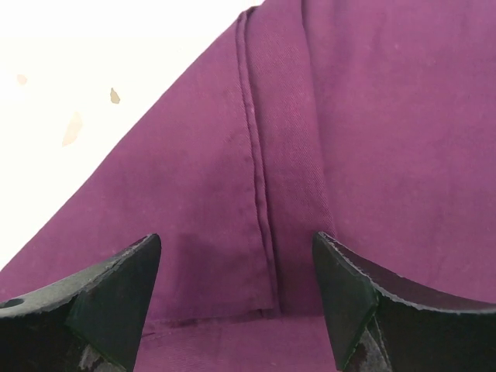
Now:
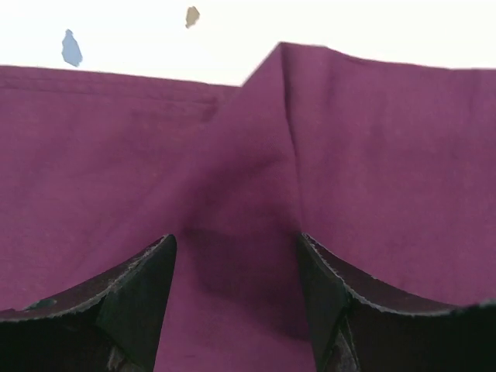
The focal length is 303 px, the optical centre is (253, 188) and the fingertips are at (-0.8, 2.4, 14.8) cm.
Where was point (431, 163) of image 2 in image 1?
[428, 75]
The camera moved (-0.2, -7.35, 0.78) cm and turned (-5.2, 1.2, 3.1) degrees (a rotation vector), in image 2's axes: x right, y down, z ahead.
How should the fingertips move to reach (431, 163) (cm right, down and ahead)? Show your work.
Match in image 1: (428, 75)
Lens distortion: small
With the camera's turn undone = (428, 75) rotated by (5.2, -1.2, -3.1) degrees = (419, 34)
Shift in y = 34 - 163 = -129 px
Pixels from centre = 34 - 188 = -154 px
Depth = (focal length * move down - pixels from centre * move ahead) / shift = (303 * (-7.35) - (-154) * 0.78) / (-129) = (-2227.05 - (-120.12)) / (-129) = -2106.93 / (-129) = 16.3 cm
Right of the camera: about 9.7 cm
Down from the camera: about -1.3 cm
Offset = (right, down, depth) - fingertips = (9.7, -1.3, 16.3) - (-0.8, 2.4, 14.8) = (10.5, -3.7, 1.5) cm
Would closing now pinch that exact spot? no
